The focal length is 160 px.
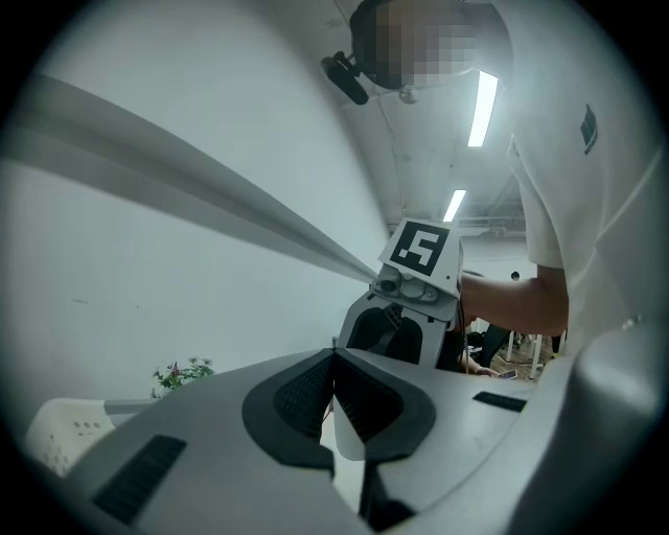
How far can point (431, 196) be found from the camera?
2.954m

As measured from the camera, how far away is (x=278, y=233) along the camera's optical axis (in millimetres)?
780

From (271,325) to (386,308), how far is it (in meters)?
0.676

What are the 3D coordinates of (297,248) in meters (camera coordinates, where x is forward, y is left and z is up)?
(0.919, 0.226, 0.110)

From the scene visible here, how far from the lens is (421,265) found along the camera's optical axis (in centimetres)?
14.3

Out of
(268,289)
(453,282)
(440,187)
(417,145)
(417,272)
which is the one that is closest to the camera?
(453,282)

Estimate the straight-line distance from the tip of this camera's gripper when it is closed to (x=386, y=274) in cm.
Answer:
9.0

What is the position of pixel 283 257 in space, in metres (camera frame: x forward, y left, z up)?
(0.809, 0.272, 0.048)

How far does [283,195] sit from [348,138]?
1526mm

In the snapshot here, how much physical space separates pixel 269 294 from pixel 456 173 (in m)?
3.498

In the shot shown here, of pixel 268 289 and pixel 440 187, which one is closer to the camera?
pixel 268 289

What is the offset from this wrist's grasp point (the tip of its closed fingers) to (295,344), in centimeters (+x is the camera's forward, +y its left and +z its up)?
(73.4, 24.0, -39.8)

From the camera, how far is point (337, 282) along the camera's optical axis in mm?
1395

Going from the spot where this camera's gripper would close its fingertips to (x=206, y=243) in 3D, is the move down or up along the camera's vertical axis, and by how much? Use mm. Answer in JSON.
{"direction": "up", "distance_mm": 132}

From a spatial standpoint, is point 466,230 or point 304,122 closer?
point 304,122

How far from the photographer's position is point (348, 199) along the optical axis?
1.353 m

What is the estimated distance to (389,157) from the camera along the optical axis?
2.050m

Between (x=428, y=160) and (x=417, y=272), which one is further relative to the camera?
(x=428, y=160)

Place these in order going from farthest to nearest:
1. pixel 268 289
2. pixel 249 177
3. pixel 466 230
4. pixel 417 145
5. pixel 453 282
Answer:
pixel 466 230 > pixel 417 145 > pixel 268 289 > pixel 249 177 > pixel 453 282

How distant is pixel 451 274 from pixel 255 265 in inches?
27.26

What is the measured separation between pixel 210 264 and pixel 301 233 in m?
0.537

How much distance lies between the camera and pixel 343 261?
1543 millimetres

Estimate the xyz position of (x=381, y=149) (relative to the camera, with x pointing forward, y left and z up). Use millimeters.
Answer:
(1926, -657, 1687)

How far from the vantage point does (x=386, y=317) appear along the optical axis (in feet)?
0.636

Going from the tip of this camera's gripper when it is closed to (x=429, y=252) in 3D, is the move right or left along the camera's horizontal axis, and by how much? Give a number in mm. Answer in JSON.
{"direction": "right", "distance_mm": 84}

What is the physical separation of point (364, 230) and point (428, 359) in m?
1.762

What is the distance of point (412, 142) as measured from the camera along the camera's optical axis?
1.847m
